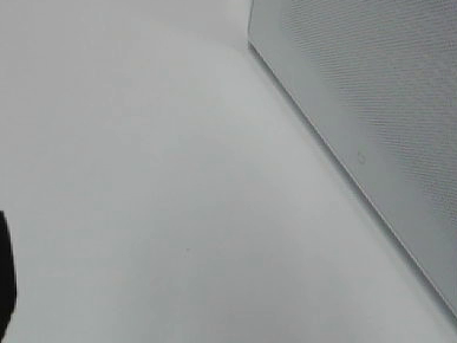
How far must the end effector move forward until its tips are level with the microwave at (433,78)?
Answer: About 8.0 inches, forward only.
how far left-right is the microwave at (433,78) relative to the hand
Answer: Estimate: 4.3 inches right.
